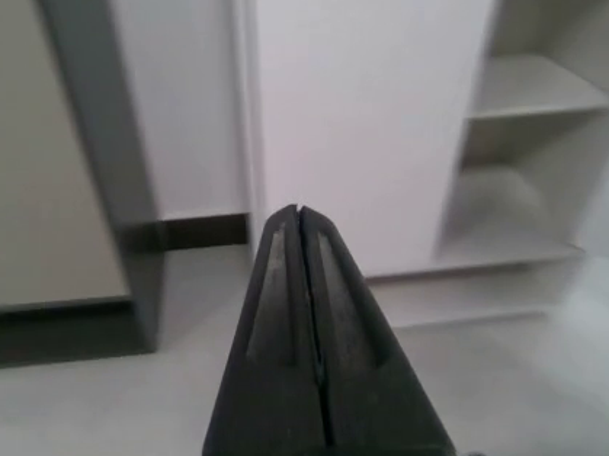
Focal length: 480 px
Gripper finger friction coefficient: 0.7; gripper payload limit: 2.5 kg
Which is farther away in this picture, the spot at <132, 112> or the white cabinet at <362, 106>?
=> The spot at <132, 112>
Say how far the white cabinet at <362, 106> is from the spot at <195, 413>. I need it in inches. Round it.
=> 18 in
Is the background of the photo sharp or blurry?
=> Blurry
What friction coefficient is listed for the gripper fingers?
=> 0.7
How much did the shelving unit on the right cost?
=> Can't tell from the photo
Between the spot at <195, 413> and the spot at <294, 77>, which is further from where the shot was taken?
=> The spot at <195, 413>
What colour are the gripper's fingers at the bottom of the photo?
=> The gripper's fingers are black.
